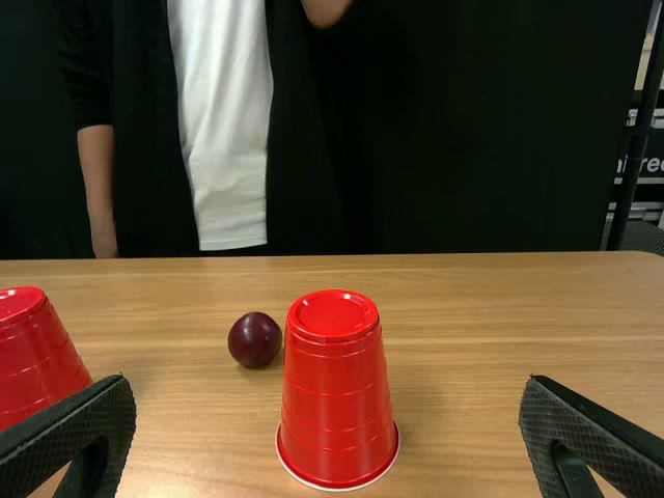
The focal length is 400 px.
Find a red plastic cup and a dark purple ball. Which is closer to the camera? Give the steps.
Red plastic cup: pixel (337, 435), depth ≈ 26.3 cm
Dark purple ball: pixel (254, 336), depth ≈ 37.5 cm
Comparison: 26.3 < 37.5
Closer: red plastic cup
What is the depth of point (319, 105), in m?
0.645
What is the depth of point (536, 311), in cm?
46.6
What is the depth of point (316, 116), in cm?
65.0
